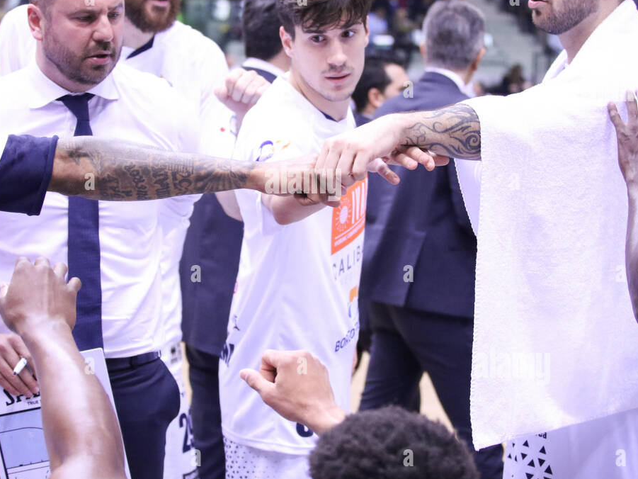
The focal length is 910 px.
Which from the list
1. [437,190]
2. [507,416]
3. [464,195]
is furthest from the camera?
[437,190]

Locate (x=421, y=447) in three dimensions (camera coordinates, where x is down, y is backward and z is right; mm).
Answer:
(285, -1264, 141)

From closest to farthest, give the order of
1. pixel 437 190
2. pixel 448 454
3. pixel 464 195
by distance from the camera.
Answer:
1. pixel 448 454
2. pixel 464 195
3. pixel 437 190

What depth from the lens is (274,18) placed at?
3707mm

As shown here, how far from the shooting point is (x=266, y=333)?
264cm

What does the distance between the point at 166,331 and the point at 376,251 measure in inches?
41.6

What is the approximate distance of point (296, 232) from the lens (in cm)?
260

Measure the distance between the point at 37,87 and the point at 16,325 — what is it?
92 centimetres

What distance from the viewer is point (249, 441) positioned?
8.82ft

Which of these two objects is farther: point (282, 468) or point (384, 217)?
point (384, 217)

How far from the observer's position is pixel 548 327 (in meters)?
2.11

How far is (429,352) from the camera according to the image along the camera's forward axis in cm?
370

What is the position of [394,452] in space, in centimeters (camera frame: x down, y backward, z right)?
(29, -126, 10)

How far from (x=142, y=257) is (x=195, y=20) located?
10.6 metres

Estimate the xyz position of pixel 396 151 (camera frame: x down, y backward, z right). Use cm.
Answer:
(-22, -228, 19)

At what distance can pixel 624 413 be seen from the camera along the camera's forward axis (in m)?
2.25

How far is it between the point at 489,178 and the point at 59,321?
101cm

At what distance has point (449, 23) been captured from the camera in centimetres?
402

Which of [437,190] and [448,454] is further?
[437,190]

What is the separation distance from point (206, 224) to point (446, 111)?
1.72 metres

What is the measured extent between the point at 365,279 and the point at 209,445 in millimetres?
923

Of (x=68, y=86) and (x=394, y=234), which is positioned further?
(x=394, y=234)

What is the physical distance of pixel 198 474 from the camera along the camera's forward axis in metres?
3.54
